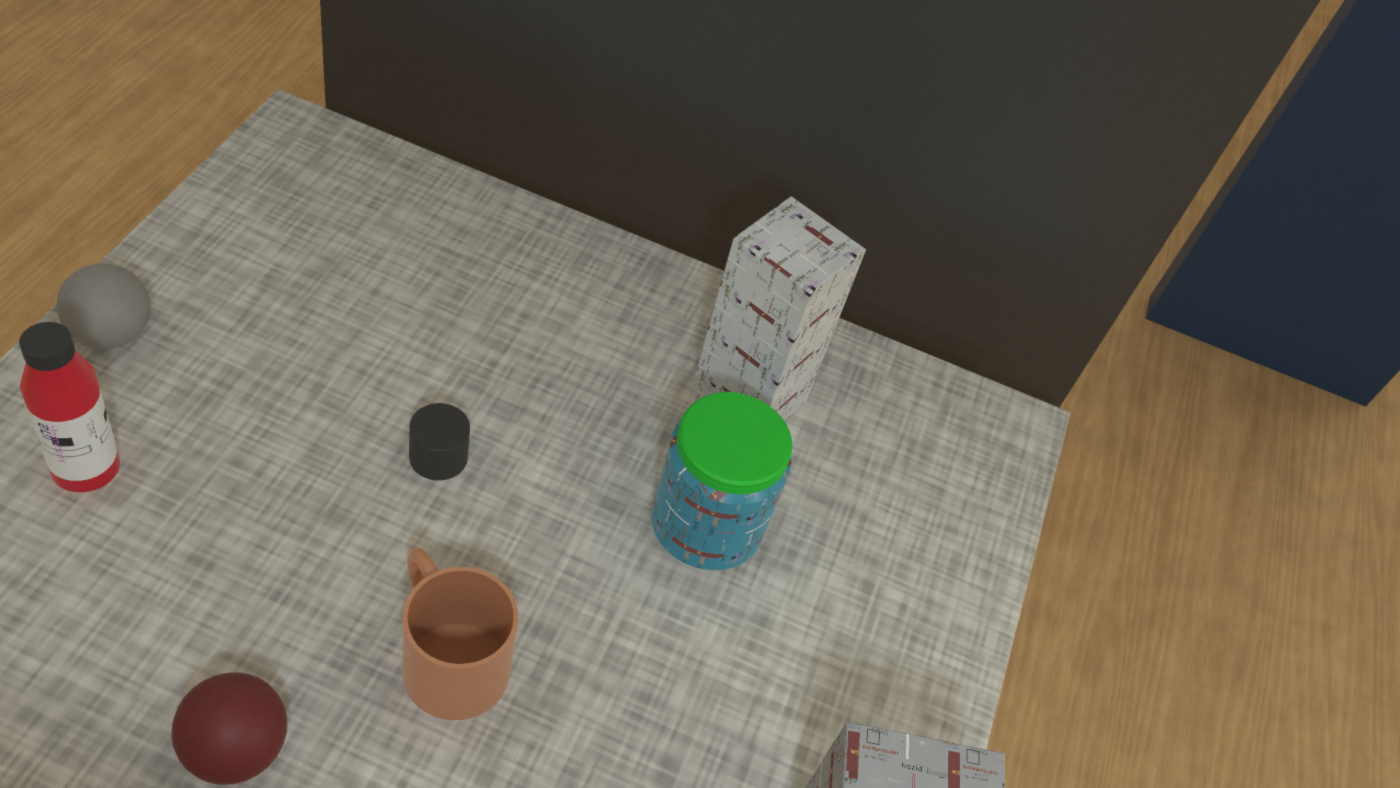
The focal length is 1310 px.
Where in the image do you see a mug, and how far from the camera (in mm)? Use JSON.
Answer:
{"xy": [456, 634], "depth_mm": 898}

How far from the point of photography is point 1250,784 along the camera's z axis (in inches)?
66.19

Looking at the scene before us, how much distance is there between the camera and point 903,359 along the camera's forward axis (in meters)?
1.14

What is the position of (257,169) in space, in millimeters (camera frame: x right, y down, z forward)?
(-385, -195, 1141)

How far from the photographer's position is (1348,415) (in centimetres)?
213.6

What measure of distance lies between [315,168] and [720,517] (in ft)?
1.69

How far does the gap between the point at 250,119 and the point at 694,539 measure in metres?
0.58

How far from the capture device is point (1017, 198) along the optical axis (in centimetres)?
111.4

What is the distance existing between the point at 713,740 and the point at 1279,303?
5.047ft

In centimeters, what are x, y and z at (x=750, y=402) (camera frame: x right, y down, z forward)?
(3.6, 0.6, 92.9)

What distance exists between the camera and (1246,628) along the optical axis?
1.83 metres

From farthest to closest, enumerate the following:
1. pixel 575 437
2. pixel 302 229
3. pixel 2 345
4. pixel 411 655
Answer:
pixel 2 345 → pixel 302 229 → pixel 575 437 → pixel 411 655

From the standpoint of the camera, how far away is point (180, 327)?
102.1 cm

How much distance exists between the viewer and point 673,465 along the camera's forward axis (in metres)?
0.91

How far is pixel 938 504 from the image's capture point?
41.23 inches

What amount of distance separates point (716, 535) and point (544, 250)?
0.34m

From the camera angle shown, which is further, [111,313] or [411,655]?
[111,313]

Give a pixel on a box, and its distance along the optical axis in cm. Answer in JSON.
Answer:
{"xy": [777, 308], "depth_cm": 94.3}

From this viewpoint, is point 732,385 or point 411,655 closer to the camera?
point 411,655
